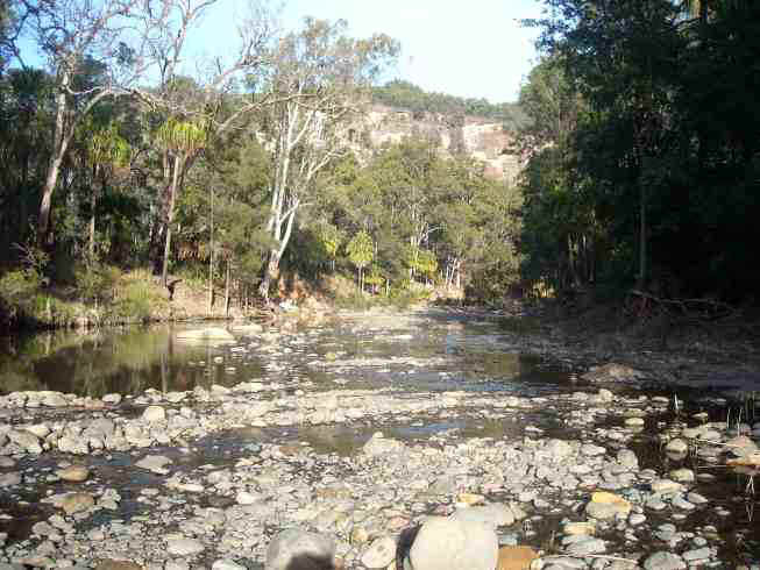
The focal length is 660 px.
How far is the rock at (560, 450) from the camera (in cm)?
813.3
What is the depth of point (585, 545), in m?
5.441
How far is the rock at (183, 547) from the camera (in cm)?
542.6
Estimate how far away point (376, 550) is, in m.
5.359
